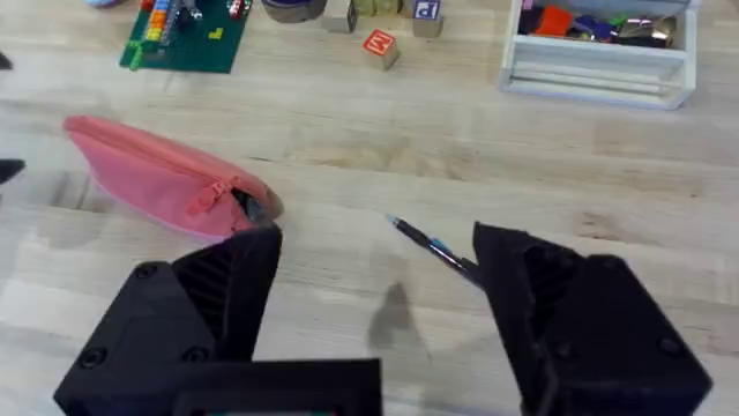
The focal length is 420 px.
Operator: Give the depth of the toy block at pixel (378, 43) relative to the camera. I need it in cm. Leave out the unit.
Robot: 48.4
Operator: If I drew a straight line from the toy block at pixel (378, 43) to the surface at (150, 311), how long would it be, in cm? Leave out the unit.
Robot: 42.7
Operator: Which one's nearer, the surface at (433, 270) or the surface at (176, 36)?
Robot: surface at (433, 270)
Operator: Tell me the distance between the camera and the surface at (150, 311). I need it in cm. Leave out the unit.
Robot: 12.1
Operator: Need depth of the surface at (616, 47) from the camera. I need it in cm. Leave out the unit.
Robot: 43.1
